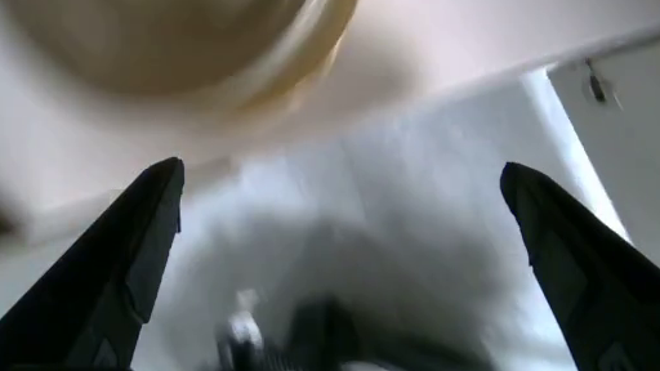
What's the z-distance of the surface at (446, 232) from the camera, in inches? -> 24.1
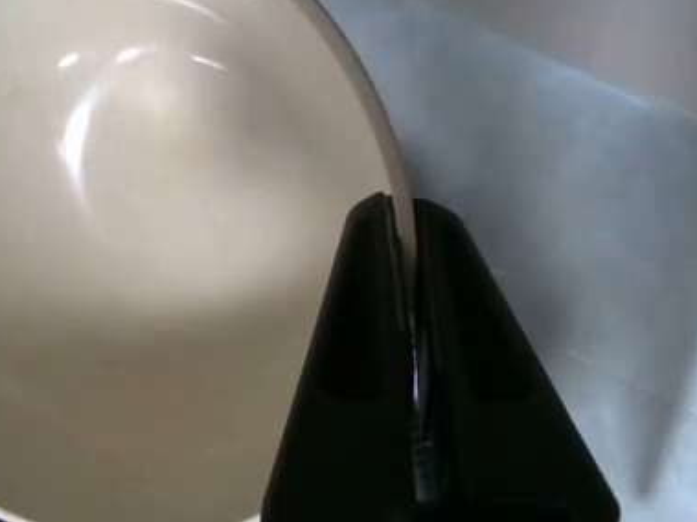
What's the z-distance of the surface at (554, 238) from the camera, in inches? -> 23.6
